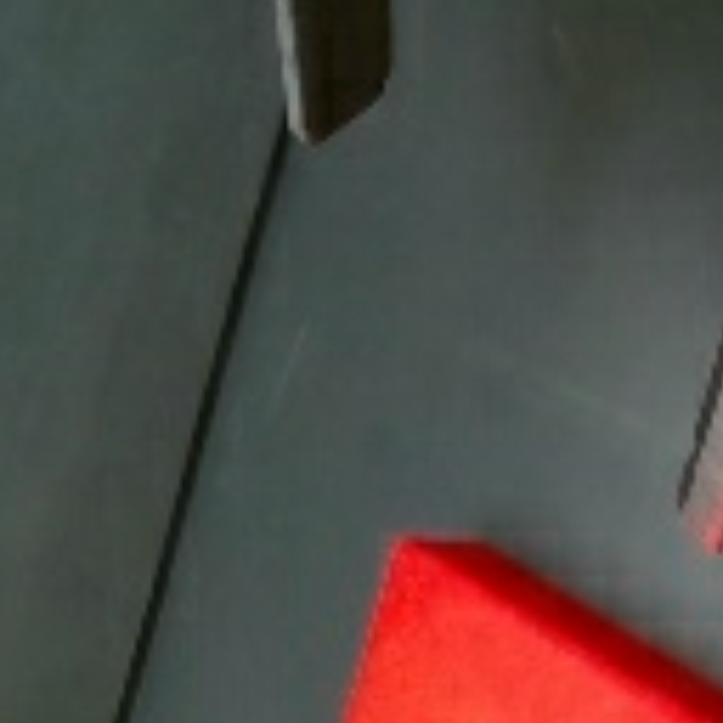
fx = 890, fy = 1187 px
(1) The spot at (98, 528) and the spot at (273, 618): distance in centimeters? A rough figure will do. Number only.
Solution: 7
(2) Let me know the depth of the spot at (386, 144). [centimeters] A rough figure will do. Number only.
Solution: 30
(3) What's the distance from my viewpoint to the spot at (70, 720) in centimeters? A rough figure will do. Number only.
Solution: 33
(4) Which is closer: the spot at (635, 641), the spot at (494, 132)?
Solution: spot at (635, 641)
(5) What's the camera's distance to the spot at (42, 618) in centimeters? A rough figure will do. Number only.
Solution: 32
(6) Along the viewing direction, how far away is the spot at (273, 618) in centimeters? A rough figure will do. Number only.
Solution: 31
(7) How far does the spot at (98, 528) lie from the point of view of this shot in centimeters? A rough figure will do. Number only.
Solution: 32
